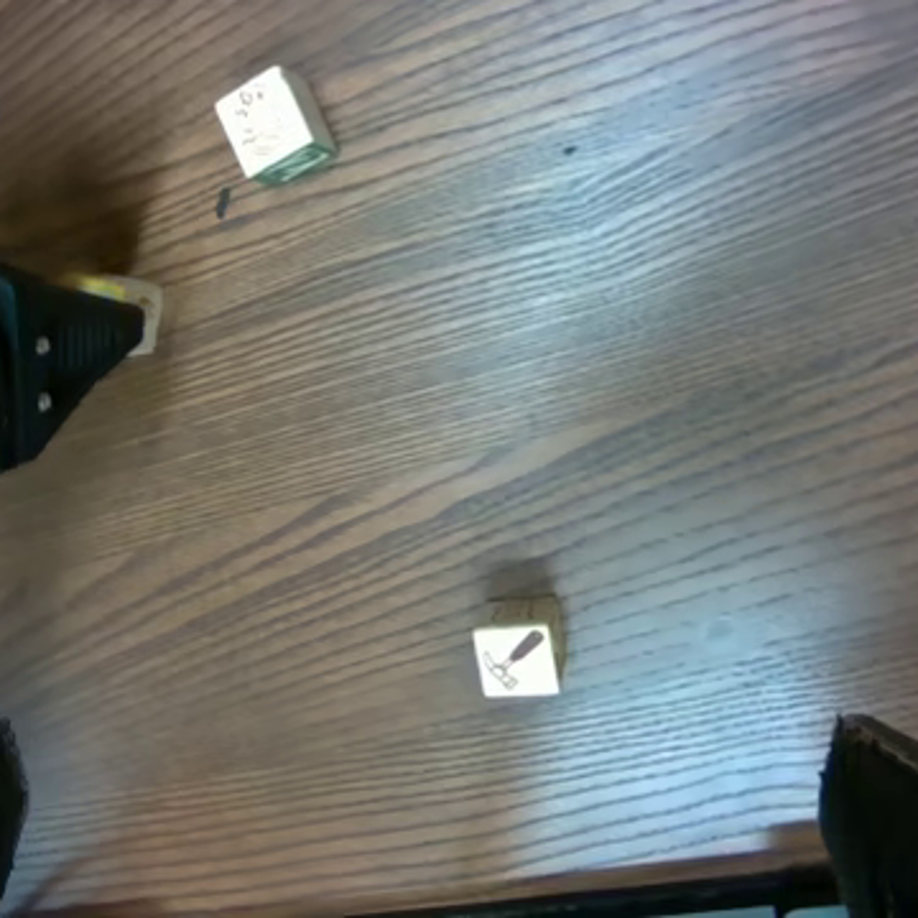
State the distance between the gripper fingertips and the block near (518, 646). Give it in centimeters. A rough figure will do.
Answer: 24
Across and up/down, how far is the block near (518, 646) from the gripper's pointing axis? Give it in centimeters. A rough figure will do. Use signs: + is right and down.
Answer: (4, 13)
